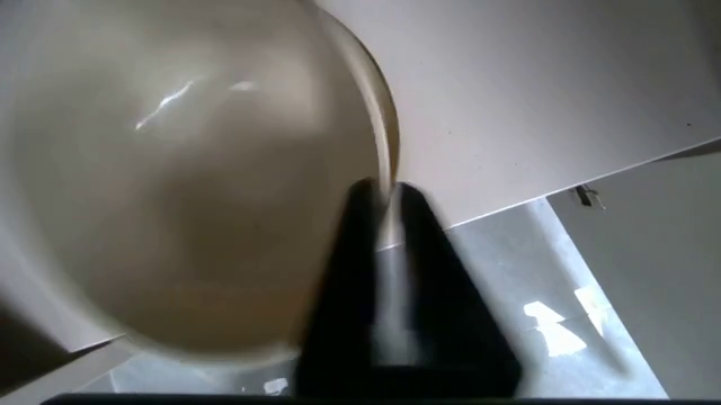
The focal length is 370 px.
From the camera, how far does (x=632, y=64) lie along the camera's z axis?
174mm

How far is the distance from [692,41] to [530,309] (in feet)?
1.661

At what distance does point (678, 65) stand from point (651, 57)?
0.51 inches

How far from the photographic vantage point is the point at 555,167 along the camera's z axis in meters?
0.184

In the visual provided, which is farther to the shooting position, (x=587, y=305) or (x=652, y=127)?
(x=587, y=305)

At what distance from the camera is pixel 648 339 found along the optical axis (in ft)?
1.402

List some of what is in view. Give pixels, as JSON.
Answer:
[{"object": "bowl", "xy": [169, 169]}]

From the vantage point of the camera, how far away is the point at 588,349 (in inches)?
22.88

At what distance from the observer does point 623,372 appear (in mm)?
576

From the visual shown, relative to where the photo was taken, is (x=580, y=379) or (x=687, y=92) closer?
(x=687, y=92)

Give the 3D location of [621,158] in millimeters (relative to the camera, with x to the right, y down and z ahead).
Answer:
(131, -22, 180)

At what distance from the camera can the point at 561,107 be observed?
7.09 inches

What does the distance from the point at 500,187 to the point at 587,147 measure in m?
0.046

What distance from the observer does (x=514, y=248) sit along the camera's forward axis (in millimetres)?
590

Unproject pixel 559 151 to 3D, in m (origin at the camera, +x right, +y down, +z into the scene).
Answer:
(0.101, -0.025, 0.183)

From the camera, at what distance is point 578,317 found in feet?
1.900

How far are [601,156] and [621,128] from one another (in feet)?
0.053
